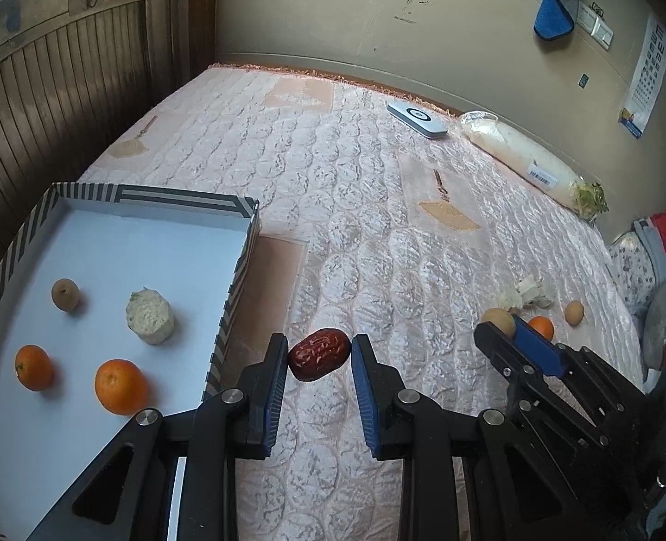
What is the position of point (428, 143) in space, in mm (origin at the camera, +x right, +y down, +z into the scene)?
(142, -187, 378)

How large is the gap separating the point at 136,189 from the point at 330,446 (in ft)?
0.768

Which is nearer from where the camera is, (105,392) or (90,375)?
(105,392)

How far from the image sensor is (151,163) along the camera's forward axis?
251 millimetres

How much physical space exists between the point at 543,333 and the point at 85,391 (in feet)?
1.169

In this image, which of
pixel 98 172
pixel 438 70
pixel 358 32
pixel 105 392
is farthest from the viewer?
pixel 438 70

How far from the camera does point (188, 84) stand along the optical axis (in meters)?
0.382

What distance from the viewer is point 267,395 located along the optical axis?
79 mm

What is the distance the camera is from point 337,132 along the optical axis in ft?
1.103

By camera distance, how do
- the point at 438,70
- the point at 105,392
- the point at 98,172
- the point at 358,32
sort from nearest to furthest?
1. the point at 105,392
2. the point at 98,172
3. the point at 358,32
4. the point at 438,70

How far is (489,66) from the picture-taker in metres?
0.524

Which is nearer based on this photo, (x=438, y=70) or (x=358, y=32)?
(x=358, y=32)

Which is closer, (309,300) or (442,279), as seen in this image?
(309,300)

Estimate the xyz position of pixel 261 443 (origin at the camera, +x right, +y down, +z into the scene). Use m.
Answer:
(-0.018, 0.046, 0.064)

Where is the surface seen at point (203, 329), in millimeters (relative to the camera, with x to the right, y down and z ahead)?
(-84, 38, 170)

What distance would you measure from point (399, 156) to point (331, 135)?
0.292ft

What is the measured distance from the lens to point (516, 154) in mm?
368

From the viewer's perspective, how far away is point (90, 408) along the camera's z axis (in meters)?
0.119

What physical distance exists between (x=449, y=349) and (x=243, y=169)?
24.8cm

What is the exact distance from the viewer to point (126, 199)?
189 millimetres

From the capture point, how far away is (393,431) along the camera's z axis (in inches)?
2.72

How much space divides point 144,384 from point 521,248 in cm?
38.4

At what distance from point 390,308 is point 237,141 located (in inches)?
9.70
